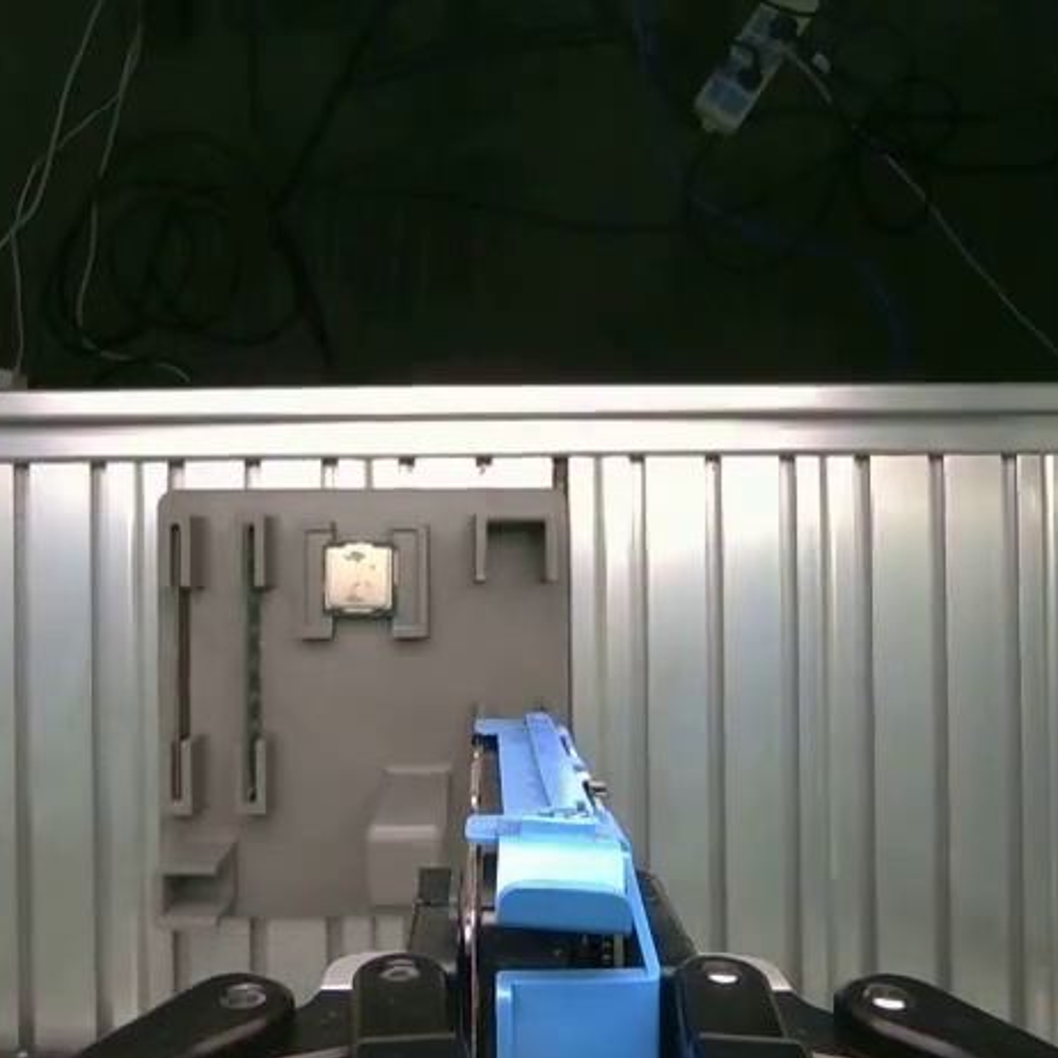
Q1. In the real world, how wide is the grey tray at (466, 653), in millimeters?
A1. 203 millimeters

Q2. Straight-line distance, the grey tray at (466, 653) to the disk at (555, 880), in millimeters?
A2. They're about 335 millimeters apart.

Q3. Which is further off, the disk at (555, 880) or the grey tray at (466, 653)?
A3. Looks like the grey tray.

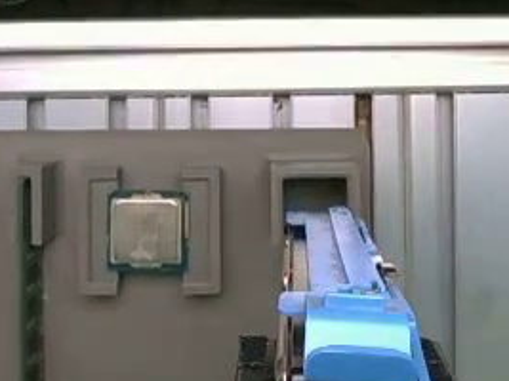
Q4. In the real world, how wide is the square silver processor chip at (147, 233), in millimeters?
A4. 37 millimeters

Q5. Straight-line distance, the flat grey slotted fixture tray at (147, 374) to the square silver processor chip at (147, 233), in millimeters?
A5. They're about 71 millimeters apart.

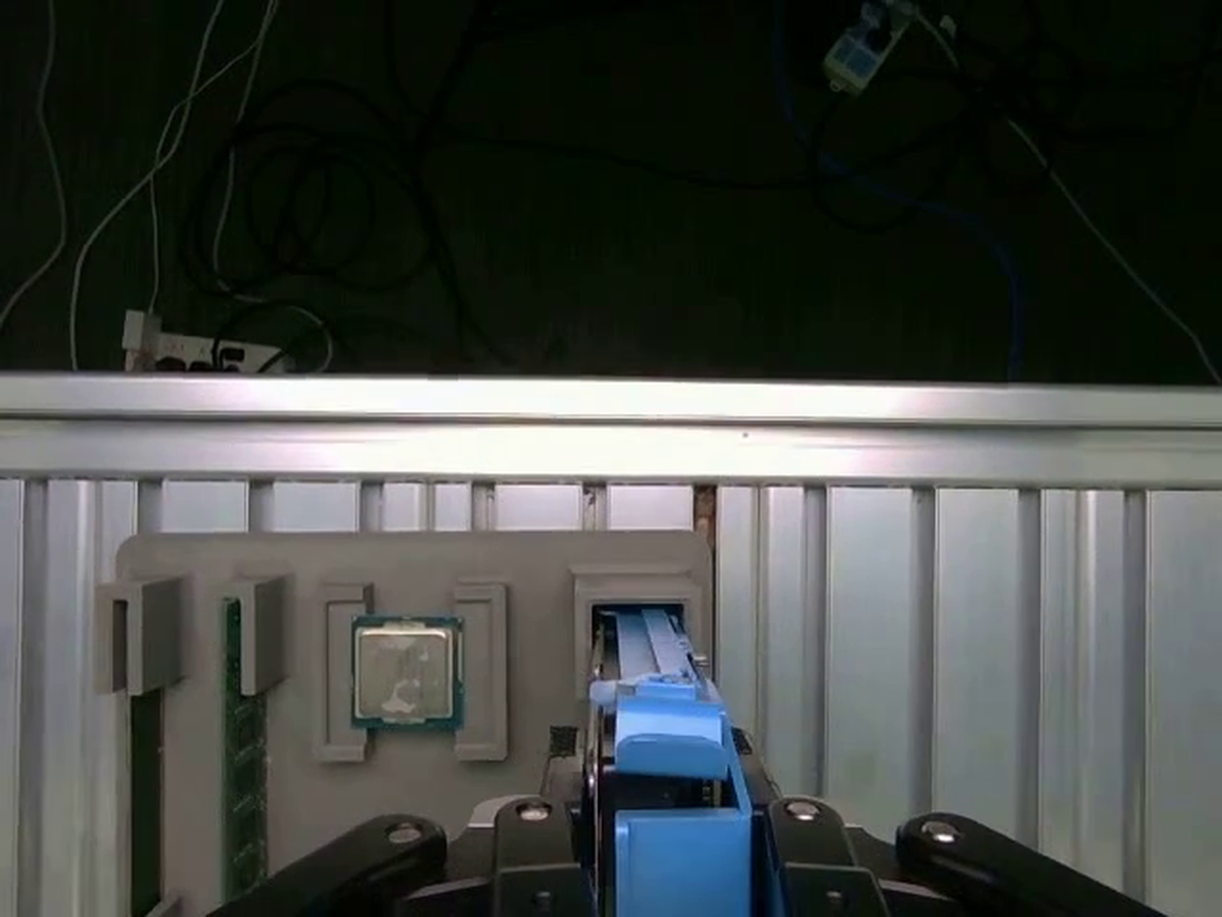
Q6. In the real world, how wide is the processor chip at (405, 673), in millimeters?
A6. 37 millimeters

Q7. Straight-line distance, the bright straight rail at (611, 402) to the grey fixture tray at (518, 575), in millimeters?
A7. They're about 70 millimeters apart.

